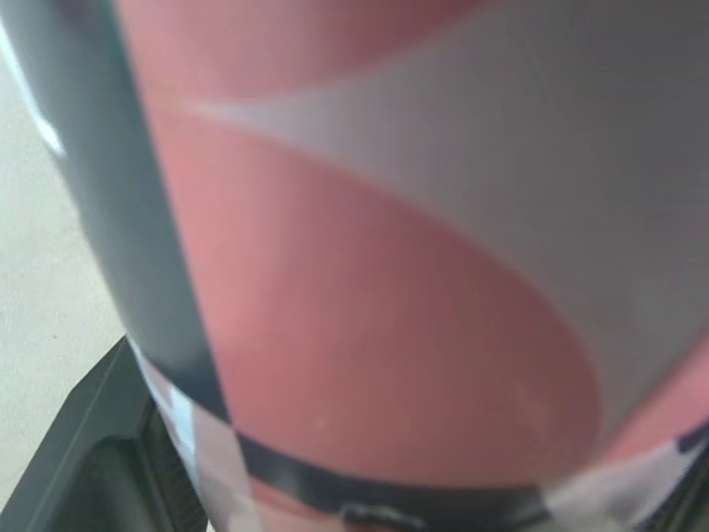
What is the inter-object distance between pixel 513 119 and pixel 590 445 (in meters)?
0.035

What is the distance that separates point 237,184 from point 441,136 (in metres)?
0.017

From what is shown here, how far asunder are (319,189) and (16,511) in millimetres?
49

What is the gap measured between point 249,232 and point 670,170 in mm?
35

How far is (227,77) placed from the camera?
4.0 cm

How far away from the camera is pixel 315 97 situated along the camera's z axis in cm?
3.9

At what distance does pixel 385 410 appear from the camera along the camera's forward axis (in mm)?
51

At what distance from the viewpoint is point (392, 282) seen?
0.045 metres

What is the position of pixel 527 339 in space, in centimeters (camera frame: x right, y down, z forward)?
(1.5, 0.7, 4.7)

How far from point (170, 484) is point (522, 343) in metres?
0.047

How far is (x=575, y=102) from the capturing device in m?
0.038

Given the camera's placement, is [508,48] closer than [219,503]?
Yes

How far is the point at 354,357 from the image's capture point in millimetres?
49

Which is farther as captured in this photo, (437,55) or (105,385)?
(105,385)

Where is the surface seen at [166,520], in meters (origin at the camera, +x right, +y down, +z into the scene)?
(-0.024, 0.032, 0.068)

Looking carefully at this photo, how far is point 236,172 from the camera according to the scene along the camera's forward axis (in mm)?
43

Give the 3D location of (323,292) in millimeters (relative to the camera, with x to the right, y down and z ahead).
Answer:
(-3, 2, 47)

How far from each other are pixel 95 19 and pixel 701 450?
77 millimetres

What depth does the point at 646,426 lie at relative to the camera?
0.055 m

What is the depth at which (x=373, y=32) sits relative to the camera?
0.037m
